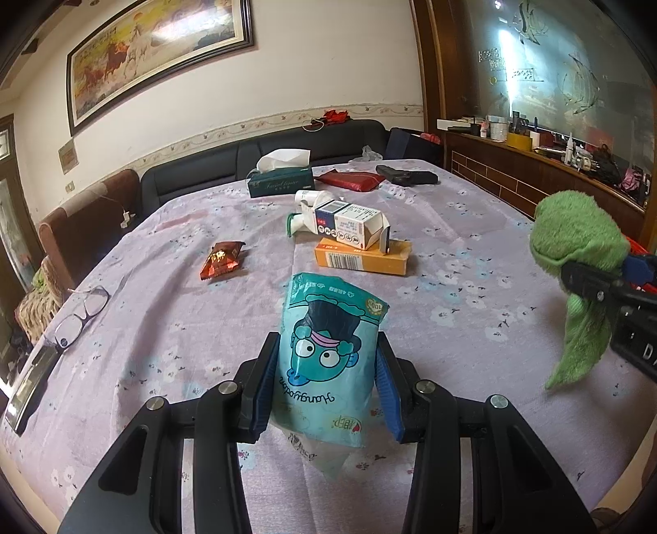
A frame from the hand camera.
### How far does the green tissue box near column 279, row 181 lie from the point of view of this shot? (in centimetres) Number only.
50.8

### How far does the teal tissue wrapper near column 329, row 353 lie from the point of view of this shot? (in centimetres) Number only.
9.8

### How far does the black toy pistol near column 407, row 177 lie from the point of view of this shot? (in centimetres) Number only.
51.3

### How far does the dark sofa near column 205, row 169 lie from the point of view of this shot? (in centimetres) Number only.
141.3

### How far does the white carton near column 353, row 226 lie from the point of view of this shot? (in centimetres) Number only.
25.6

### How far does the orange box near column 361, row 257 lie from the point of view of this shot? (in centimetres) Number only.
26.2

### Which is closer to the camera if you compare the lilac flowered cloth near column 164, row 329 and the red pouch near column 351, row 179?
lilac flowered cloth

